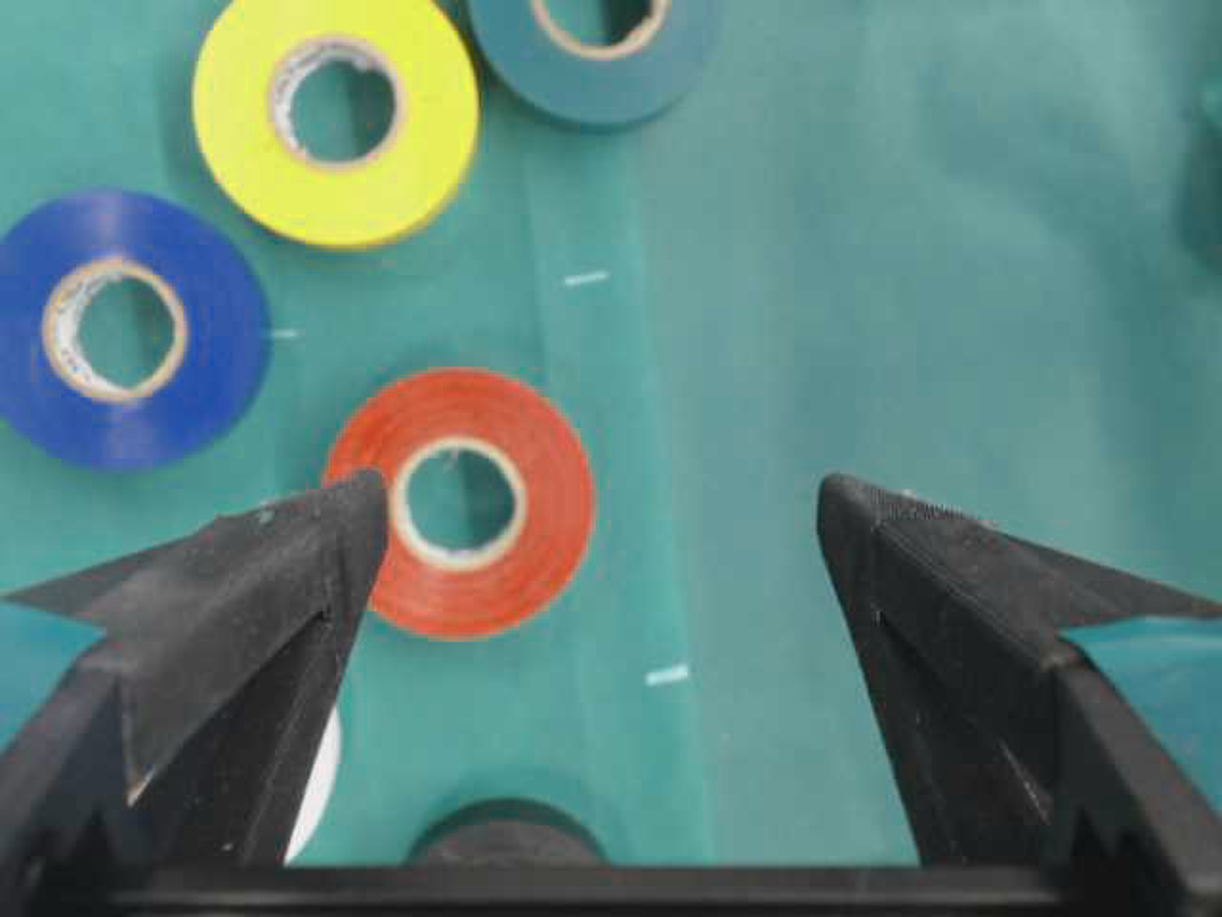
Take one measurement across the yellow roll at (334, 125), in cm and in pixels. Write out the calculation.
Real size: about 7.6 cm
Endpoints: (195, 125), (476, 125)
Apparent size = 476 - 195 = 281 px
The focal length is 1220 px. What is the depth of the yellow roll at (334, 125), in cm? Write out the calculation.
Depth = focal length * real size / apparent size = 1220 * 7.6 / 281 = 33.0 cm
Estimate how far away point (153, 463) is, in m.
0.332
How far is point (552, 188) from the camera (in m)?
0.357
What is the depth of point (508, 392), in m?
0.338
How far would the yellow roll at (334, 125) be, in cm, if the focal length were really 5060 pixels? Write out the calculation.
Depth = focal length * real size / apparent size = 5060 * 7.6 / 281 = 136.9 cm
